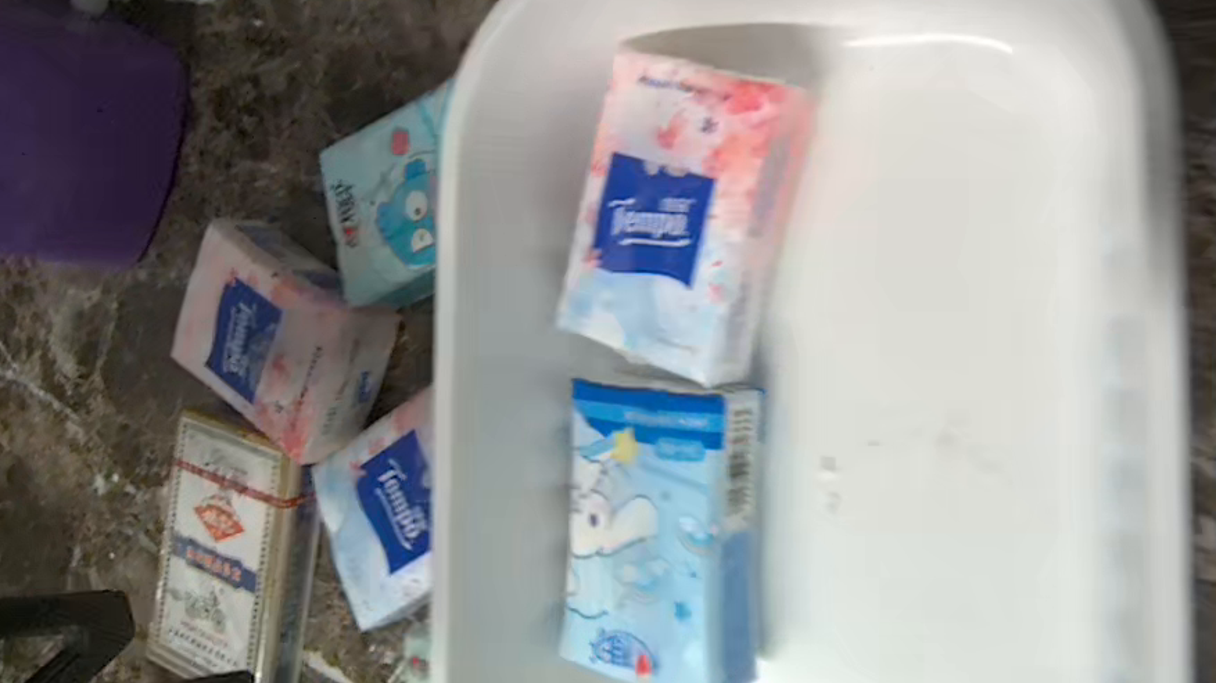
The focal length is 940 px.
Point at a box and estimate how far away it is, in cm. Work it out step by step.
Location: (280, 347)
Edges: (230, 403), (326, 267)
Apparent size = √((326 − 230)² + (403 − 267)²) = 166 px
Real size ≈ 5.3 cm
Depth = focal length × real size / apparent size = 940 × 5.3 / 166 = 30.0 cm
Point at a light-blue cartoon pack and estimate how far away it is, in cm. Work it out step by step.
Location: (660, 572)
Edges: (569, 540), (753, 548)
Apparent size = √((753 − 569)² + (548 − 540)²) = 184 px
Real size ≈ 4.9 cm
Depth = focal length × real size / apparent size = 940 × 4.9 / 184 = 25.0 cm
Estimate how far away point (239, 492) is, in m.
0.326
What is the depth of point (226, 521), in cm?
32.8
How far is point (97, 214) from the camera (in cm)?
35.8
